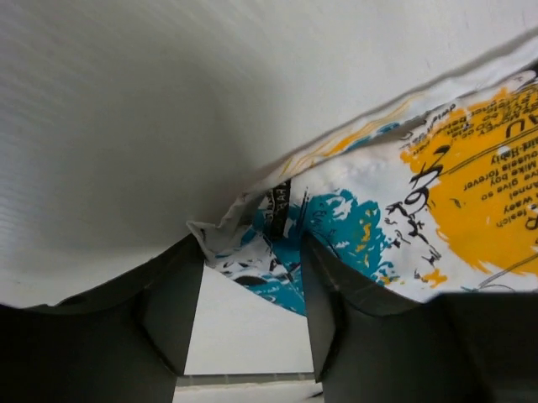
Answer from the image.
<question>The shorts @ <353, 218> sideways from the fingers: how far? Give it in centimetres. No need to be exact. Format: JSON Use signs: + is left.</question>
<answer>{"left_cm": -4}</answer>
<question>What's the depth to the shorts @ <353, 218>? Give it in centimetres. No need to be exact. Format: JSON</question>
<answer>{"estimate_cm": 14}</answer>
